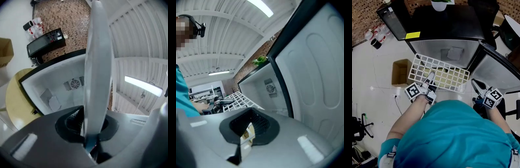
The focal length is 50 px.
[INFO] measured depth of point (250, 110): 0.095 m.
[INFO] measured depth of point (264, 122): 0.067 m.
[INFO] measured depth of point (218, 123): 0.038 m.
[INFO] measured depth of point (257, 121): 0.082 m.
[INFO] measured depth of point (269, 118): 0.067 m.
